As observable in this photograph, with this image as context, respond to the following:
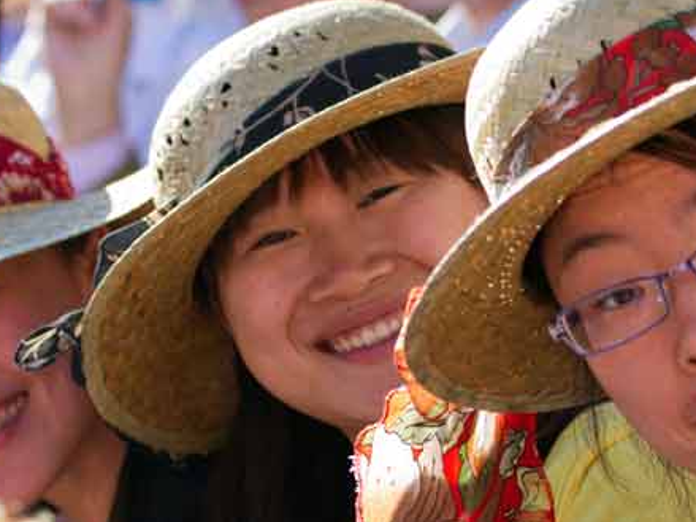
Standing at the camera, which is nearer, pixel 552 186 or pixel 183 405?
pixel 552 186

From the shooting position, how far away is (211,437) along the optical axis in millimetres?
3624

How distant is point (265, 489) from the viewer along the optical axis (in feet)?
11.2

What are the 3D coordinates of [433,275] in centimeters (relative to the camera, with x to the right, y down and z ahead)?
(10, 2, 254)

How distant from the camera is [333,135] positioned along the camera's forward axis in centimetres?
316

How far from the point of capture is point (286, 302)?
324 centimetres

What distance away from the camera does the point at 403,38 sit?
10.8ft

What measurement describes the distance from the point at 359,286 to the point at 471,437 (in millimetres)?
419

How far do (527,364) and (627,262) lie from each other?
449mm

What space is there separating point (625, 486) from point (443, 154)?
2.07ft

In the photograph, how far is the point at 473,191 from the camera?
3.24 metres

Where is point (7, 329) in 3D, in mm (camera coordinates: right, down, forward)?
(-582, 116, 3689)

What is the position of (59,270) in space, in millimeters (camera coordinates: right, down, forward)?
(-504, 17, 3779)

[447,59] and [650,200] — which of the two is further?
[447,59]

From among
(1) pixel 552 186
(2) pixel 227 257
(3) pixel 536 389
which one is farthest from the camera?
(2) pixel 227 257

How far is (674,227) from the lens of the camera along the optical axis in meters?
2.32

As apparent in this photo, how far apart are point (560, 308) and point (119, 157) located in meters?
4.04

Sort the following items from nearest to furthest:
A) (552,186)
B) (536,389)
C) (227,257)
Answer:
(552,186), (536,389), (227,257)

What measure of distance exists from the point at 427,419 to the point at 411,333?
23cm

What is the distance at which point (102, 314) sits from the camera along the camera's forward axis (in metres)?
3.33

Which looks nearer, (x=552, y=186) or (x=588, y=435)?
(x=552, y=186)

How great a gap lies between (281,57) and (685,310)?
43.5 inches

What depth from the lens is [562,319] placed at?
2455 millimetres
